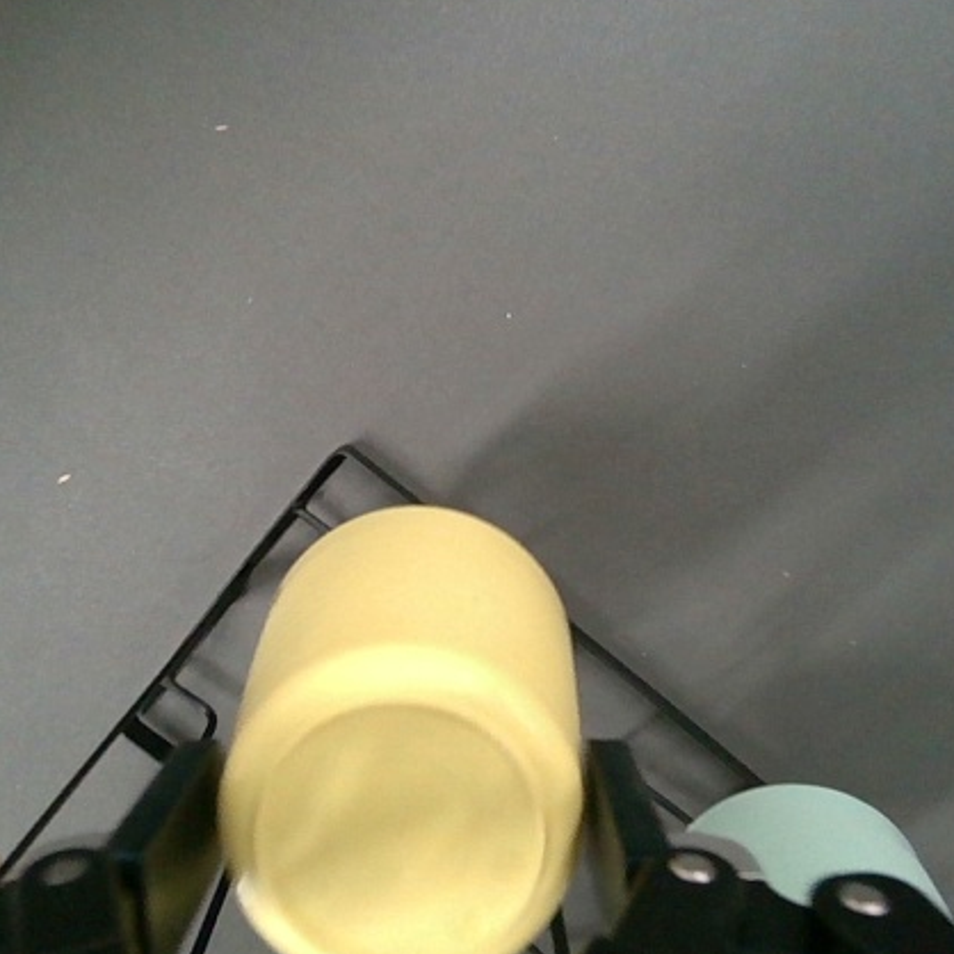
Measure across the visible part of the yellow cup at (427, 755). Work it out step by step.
Actual size ~ 5.6 cm
Opposite edges: (236, 726), (583, 779)
Apparent size = sqrt((583 - 236)**2 + (779 - 726)**2) = 351 px
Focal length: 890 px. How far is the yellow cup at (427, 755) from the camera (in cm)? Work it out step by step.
Distance from the camera = focal length * actual size / apparent size = 890 * 5.6 / 351 = 14.2 cm
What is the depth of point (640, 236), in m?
0.29
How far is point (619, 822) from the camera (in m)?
0.13
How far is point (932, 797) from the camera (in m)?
0.32
